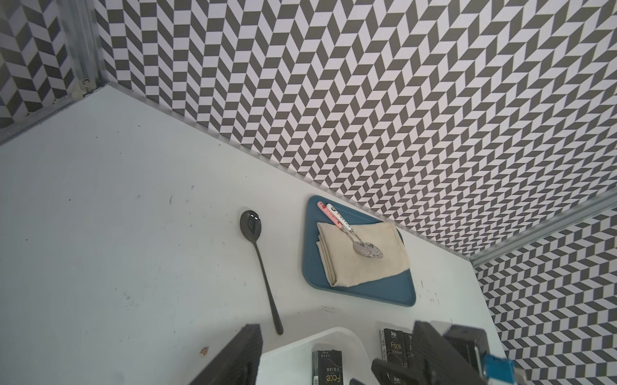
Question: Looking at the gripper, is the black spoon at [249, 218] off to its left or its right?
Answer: left

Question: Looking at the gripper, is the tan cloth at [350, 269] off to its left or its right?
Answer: right

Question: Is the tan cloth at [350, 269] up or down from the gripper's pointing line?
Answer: down

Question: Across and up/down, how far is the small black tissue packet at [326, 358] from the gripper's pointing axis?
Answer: right 6 millimeters, then down 279 millimeters

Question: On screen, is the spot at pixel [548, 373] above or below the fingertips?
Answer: below

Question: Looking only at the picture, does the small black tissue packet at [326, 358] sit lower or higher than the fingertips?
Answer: lower

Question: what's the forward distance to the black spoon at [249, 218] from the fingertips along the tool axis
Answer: 294 millimeters

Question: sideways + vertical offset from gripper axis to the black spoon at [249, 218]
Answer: left 140 millimeters, then down 126 millimeters

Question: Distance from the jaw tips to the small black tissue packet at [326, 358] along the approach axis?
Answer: 140 millimeters

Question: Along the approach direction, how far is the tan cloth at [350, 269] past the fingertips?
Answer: 292 millimeters

